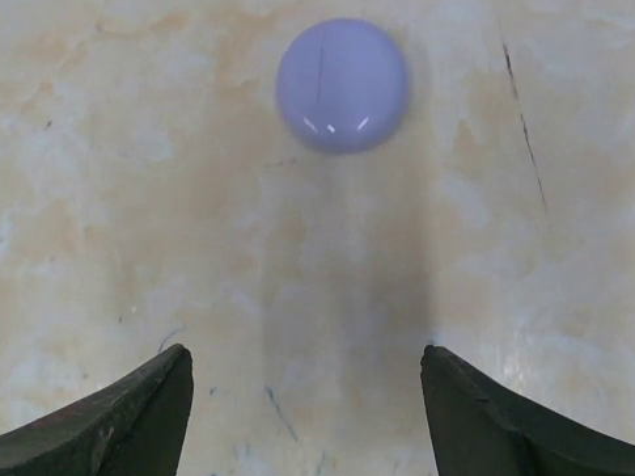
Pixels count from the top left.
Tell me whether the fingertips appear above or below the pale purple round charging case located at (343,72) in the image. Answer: The fingertips appear below the pale purple round charging case located at (343,72) in the image.
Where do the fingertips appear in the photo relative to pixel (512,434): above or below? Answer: In the photo, the fingertips are above pixel (512,434).
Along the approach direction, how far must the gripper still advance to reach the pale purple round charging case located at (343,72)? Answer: Something like 0.097 meters.
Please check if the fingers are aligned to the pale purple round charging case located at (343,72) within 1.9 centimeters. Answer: Nope
